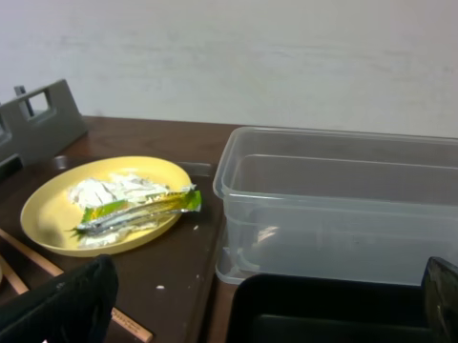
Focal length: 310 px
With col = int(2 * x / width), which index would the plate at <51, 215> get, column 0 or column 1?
column 0
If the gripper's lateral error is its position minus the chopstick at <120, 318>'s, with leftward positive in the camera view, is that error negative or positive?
negative
